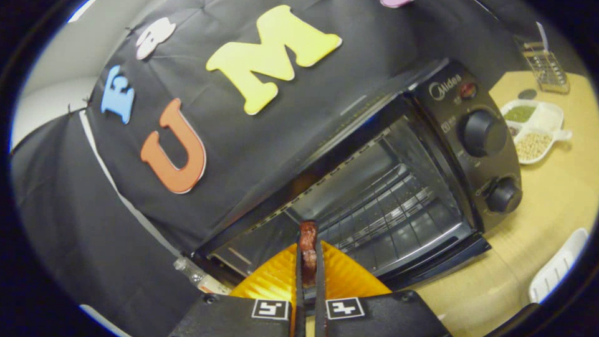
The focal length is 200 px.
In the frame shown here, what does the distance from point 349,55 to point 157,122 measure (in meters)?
0.700

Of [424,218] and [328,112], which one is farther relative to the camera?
[328,112]

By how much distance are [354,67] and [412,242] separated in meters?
0.491

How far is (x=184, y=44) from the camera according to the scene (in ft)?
1.592

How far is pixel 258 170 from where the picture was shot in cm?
59.3

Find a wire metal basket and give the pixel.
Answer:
(548, 68)

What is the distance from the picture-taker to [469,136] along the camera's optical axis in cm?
9.6

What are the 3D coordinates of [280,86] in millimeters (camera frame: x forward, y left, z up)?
(508, 54, 258)

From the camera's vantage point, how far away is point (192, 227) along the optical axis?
0.711 metres

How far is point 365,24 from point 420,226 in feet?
1.962

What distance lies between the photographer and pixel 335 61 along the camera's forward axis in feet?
1.521

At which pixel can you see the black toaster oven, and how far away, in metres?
[379,186], 0.346 metres

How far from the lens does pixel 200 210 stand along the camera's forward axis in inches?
26.57

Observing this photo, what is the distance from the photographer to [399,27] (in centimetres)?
38.9

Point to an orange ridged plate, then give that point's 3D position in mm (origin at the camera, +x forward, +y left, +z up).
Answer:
(352, 276), at (91, -28, -68)

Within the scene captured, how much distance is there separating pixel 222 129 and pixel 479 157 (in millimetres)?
608

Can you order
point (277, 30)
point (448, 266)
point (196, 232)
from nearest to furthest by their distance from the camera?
point (448, 266), point (277, 30), point (196, 232)

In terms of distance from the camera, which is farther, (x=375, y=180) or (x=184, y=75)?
(x=184, y=75)

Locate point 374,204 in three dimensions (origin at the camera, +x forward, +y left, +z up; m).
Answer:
(0.323, -0.128, -0.072)

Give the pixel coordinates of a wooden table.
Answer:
[535,217]

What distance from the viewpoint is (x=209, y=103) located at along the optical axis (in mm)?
549
